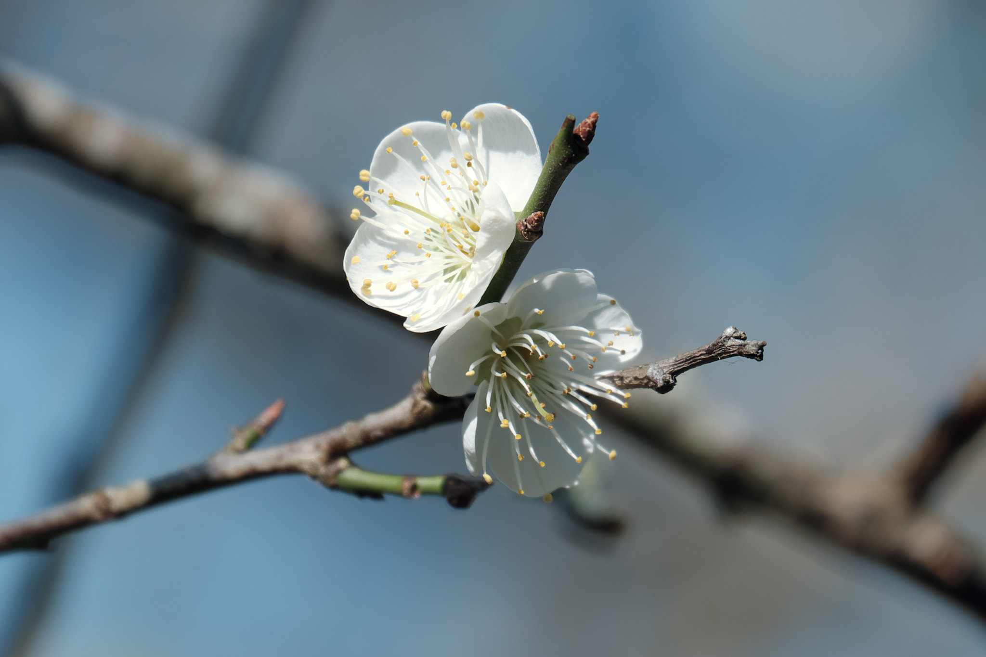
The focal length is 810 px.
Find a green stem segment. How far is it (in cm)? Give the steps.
Pixel: (542, 196)
Edge pixels: (481, 304), (593, 113)
Size in pixels = sqrt((593 - 481)**2 + (304 - 113)**2) = 221 px
Actual size ~ 2.1 cm
Depth = focal length * actual size / size in pixels = 810 * 2.1 / 221 = 7.7 cm
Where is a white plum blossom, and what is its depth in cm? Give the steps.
Pixel: (535, 377)
Edge pixels: (491, 482), (578, 269)
Size in pixels = sqrt((578 - 491)**2 + (482 - 269)**2) = 230 px
Actual size ~ 2.7 cm
Depth = focal length * actual size / size in pixels = 810 * 2.7 / 230 = 9.5 cm
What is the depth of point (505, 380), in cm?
9.5
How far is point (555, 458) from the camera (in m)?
0.096
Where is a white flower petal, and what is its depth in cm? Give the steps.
Pixel: (479, 268)
Edge pixels: (434, 329), (509, 207)
Size in pixels = sqrt((509 - 434)**2 + (329 - 207)**2) = 143 px
Actual size ~ 1.4 cm
Depth = focal length * actual size / size in pixels = 810 * 1.4 / 143 = 7.9 cm
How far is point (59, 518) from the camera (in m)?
0.093
